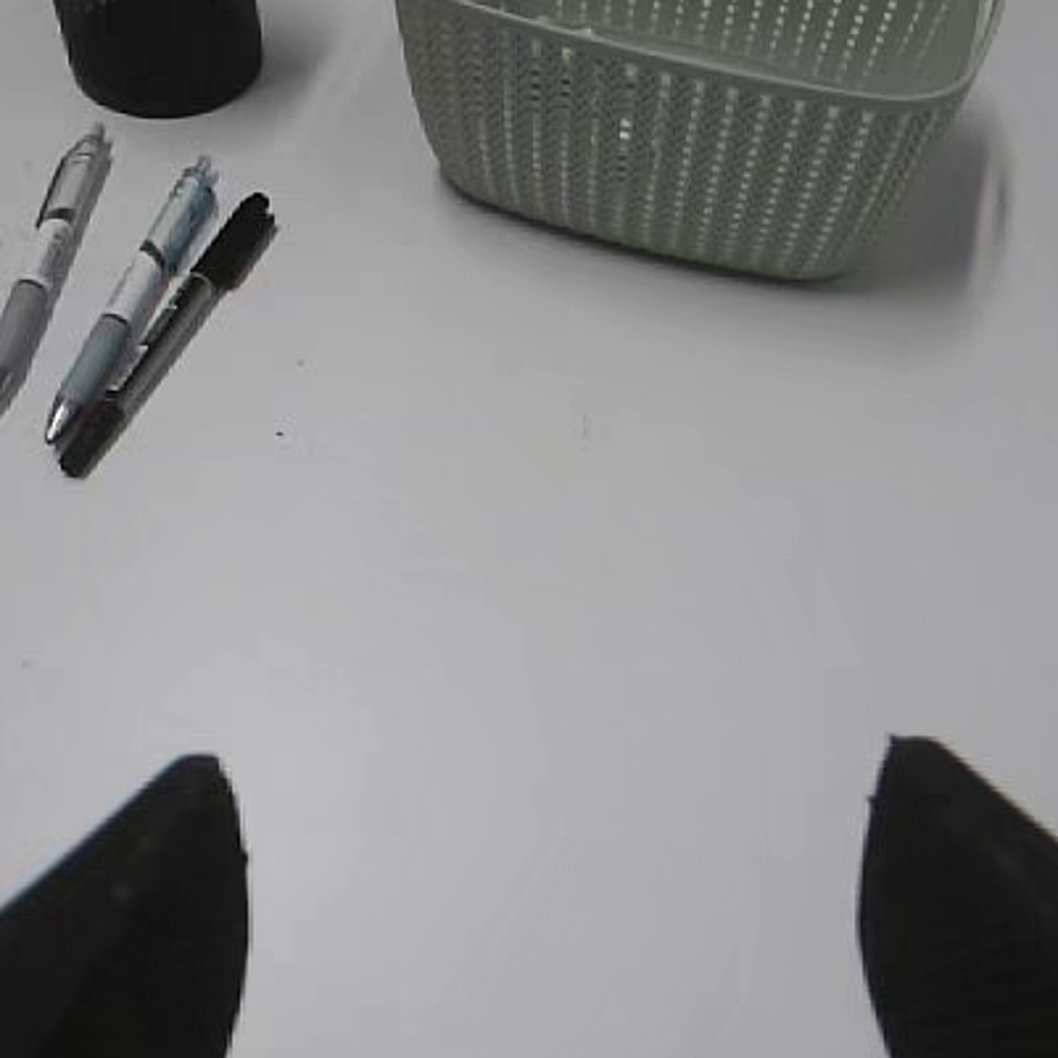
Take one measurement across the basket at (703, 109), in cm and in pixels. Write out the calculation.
True span: about 18.3 cm
Edge pixels: (426, 137), (940, 137)
Span in the image = 940 - 426 = 514 px
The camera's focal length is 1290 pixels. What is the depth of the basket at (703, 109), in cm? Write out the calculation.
Distance from the camera = focal length * true span / span in the image = 1290 * 18.3 / 514 = 45.9 cm
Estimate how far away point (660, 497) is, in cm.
42.7
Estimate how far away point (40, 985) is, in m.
0.080
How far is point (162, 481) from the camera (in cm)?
41.7
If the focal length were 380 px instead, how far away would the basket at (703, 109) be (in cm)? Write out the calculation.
Distance from the camera = focal length * true span / span in the image = 380 * 18.3 / 514 = 13.5 cm
